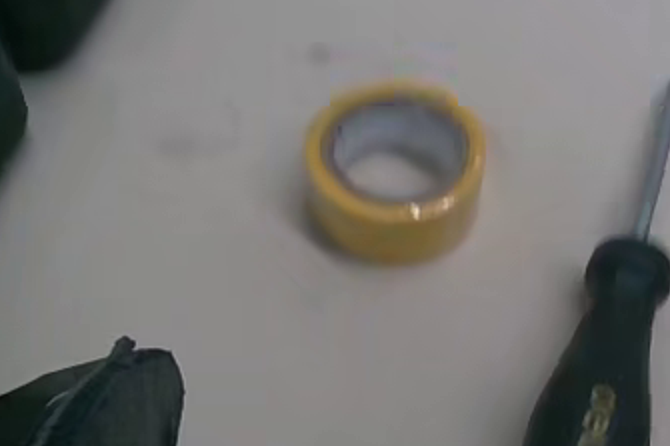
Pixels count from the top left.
Question: Rotate this image 180 degrees: would the tape roll at (415, 121) then appear lower than the screwdriver at (587, 441)?
Answer: yes

Question: In a horizontally mirrored copy of this shot, the tape roll at (415, 121) sits on which side of the screwdriver at (587, 441), right or left?
Answer: right

Question: Moving the center of a region of interest from the screwdriver at (587, 441) over to the tape roll at (415, 121), is the horizontal move to the left or right?
Answer: left

